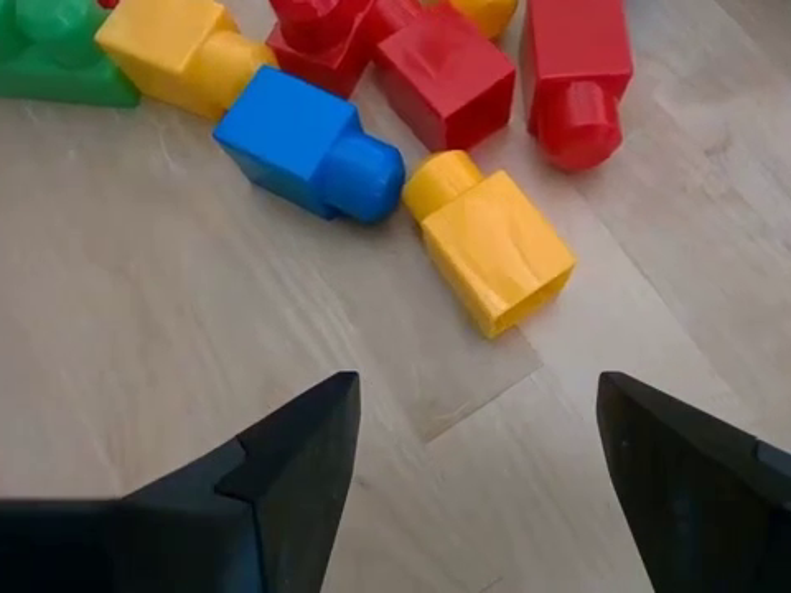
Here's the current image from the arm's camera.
If sunlight bounced off a mirror at the blue block at <299, 145> and landed on the yellow single-stud brick at <503, 257>, which way in the frame would the reflected light travel, left or right? right
Camera's-eye view: which sideways move, left or right, would carry the gripper clear of the blue block at <299, 145>? right
